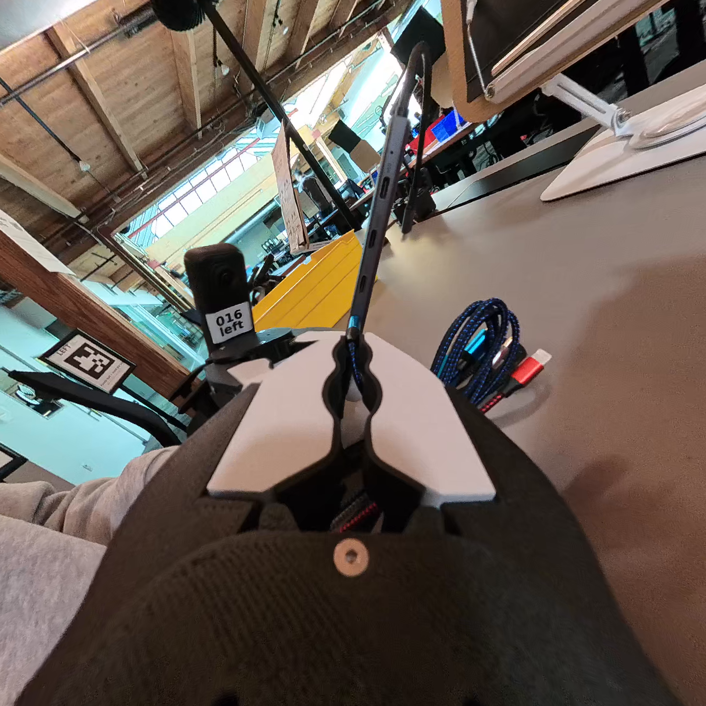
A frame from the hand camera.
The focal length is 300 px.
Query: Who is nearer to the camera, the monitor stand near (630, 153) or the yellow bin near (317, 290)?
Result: the monitor stand
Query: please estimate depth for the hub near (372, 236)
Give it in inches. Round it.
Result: 5 inches
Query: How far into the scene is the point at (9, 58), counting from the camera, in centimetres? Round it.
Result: 254 centimetres
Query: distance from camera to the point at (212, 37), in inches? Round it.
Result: 157 inches
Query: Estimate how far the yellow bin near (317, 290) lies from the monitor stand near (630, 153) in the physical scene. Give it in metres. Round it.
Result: 0.42 metres
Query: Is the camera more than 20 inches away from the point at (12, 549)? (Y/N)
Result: N
